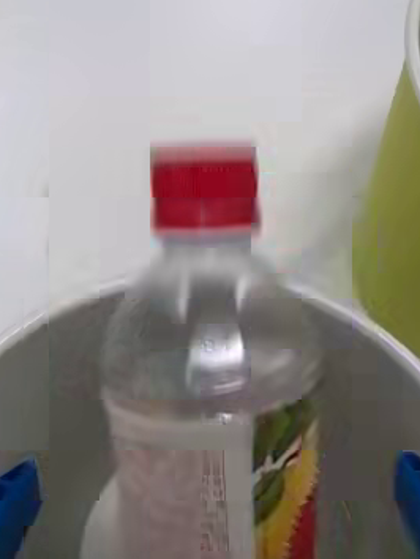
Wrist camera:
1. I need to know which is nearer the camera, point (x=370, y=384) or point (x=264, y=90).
point (x=370, y=384)
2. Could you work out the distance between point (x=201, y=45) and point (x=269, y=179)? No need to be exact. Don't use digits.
fifteen centimetres
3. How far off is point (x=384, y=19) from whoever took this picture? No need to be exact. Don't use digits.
fifty-seven centimetres
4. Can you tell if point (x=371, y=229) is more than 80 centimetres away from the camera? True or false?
false
